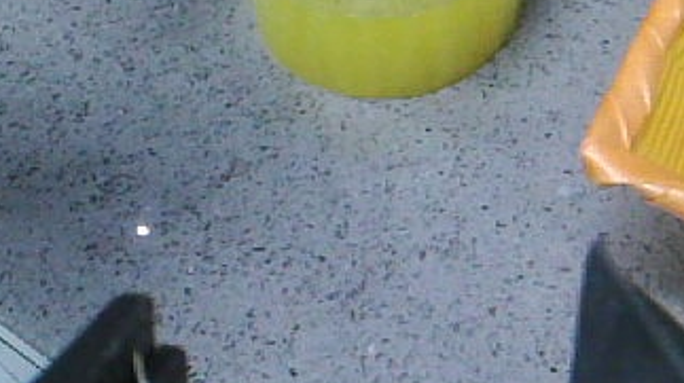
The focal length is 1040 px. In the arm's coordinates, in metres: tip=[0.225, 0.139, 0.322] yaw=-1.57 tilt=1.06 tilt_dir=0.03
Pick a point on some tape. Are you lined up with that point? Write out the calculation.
Tape: pixel (384, 7)
Going straight down, the gripper lands: below the picture
Offset right in the picture ≈ -0.003 m
Offset up in the picture ≈ 0.197 m
Picture right, in the arm's axes = (cos(yaw), sin(yaw)) = (cos(-1.57), sin(-1.57)) = (0.001, -1.000)
Picture up, in the arm's axes = (-sin(yaw), cos(yaw)) = (1.000, 0.001)
Move = offset right × picture right + offset up × picture up = -0.003 × (0.001, -1.000) + 0.197 × (1.000, 0.001) = (0.197, 0.003) m
New position = tip + move = (0.225, 0.139) + (0.197, 0.003) = (0.422, 0.142) m
Length of the move = √(0.197² + 0.003²) = 0.197 m
Lined up (within 0.02 m)? 0.197 ≥ 0.02, so no
